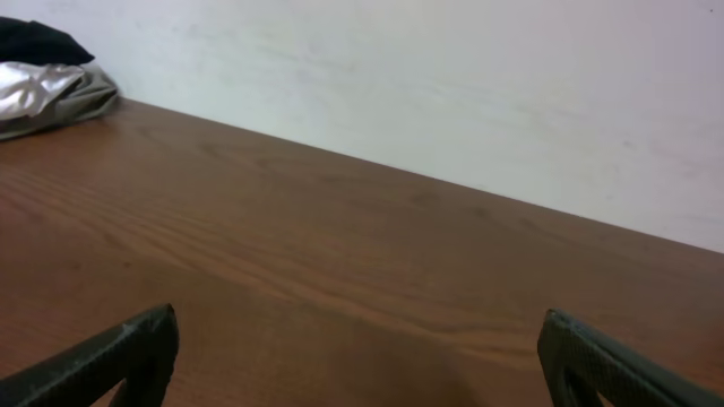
Q1. Tell me the distance from the viewpoint to the point at <637, 119>.
A1. 49.7 centimetres.

Q2. Out of the point at <371, 217> and the point at <127, 263>, which one is the farther away?
A2. The point at <371, 217>.

Q3. Find the distance between the point at <258, 59> and the camera.
A3. 58.1 centimetres.

